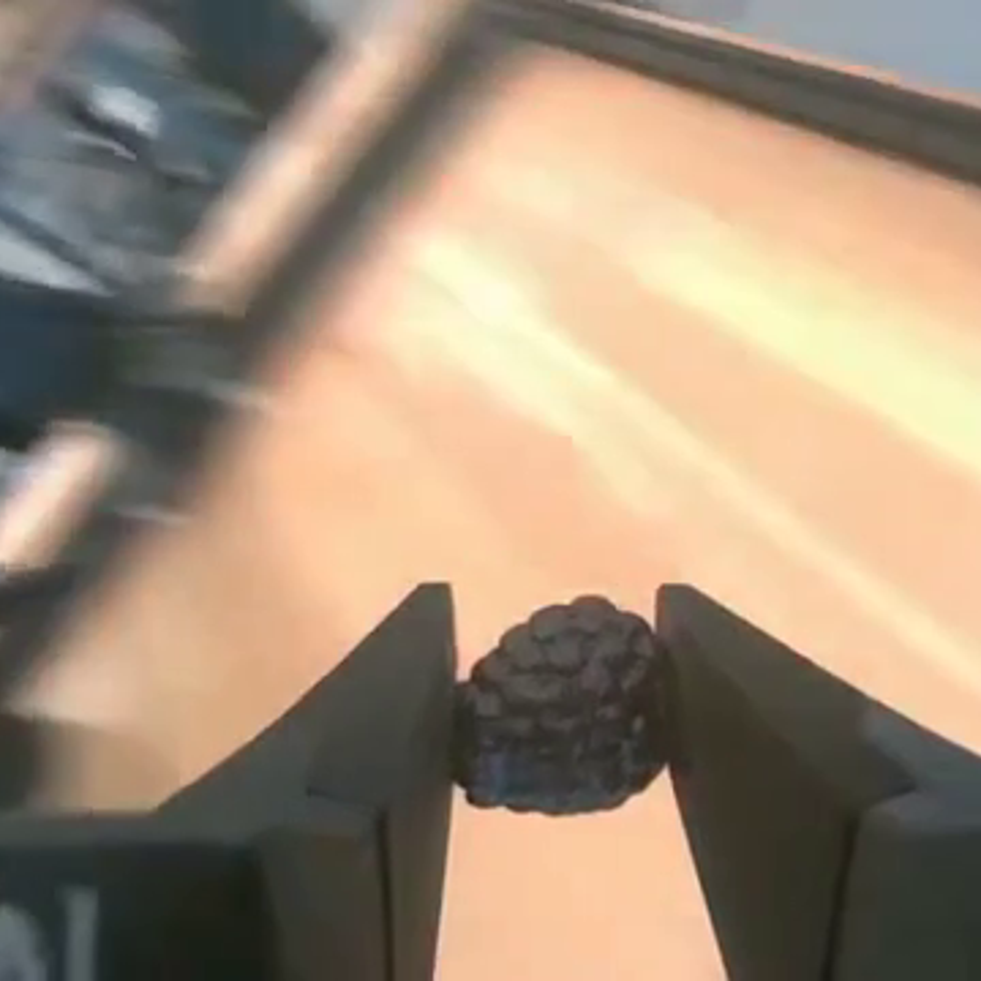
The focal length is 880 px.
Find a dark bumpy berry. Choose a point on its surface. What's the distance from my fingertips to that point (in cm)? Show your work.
Where the fingertips would meet: at (567, 632), depth: about 10.9 cm
Dark bumpy berry: at (559, 750), depth: about 9.3 cm
Ahead = object depth - fingertip depth = 9.3 - 10.9 = -1.6 cm
Right of the fingertips: about -0.2 cm
Down from the fingertips: about 1.0 cm
Straight-line distance = sqrt(ahead^2 + right^2 + down^2) = sqrt((-1.6)^2 + (-0.2)^2 + 1.0^2) = 1.9 cm
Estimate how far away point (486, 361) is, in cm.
49.3
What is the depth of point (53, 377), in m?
0.549
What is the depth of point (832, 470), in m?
0.343
